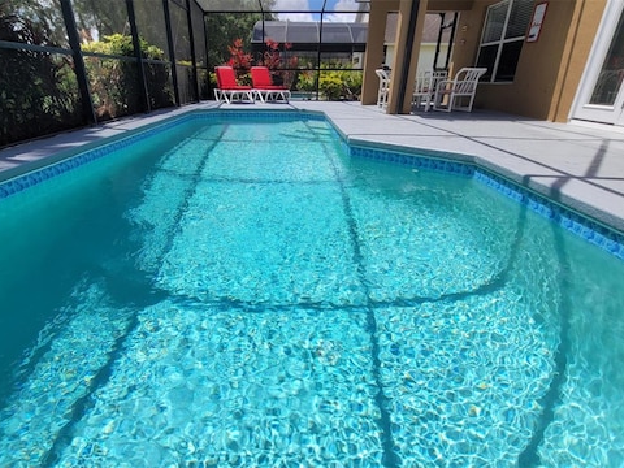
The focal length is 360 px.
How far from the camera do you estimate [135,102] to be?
25.3 ft

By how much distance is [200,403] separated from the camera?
148 centimetres

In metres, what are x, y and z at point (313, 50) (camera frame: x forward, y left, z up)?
(17.12, -0.02, 8.75)

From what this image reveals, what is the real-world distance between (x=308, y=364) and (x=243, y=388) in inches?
13.0

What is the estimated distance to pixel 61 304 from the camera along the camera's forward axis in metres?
2.00

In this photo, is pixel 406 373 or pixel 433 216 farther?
pixel 433 216

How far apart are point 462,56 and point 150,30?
7982 mm

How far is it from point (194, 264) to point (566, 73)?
7088mm

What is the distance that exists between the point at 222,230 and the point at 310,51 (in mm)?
16719

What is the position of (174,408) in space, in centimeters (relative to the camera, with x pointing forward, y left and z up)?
(145, 57, -73)

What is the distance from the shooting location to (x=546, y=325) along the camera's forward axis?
83.1 inches

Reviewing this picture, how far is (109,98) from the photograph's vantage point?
6.79 m

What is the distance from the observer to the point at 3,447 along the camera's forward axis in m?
1.21

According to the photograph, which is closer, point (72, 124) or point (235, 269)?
point (235, 269)

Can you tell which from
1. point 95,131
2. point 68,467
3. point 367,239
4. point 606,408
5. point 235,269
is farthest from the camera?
point 95,131

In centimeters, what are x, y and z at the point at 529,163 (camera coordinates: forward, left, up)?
(380, -215, 71)

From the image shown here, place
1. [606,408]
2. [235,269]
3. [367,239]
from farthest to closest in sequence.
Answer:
[367,239]
[235,269]
[606,408]

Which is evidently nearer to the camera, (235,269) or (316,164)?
(235,269)

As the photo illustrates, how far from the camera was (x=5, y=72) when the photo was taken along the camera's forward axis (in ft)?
13.4

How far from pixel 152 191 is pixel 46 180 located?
1.23 m

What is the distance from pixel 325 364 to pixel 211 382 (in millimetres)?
542

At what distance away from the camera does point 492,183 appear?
4064 mm

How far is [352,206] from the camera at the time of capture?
3705 millimetres
